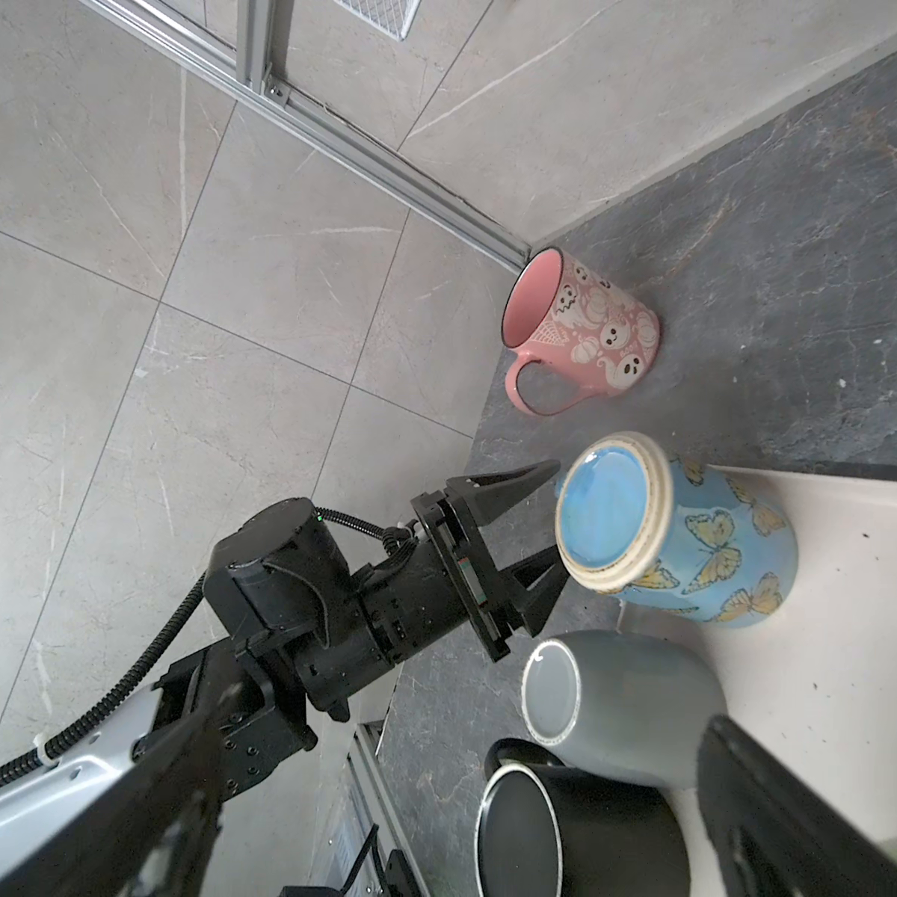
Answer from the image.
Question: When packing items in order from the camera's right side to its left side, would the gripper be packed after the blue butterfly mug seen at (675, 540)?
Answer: yes

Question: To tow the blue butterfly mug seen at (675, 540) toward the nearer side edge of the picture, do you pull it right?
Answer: yes

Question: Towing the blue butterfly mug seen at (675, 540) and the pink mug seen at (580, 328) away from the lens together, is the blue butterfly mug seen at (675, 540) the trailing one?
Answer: yes

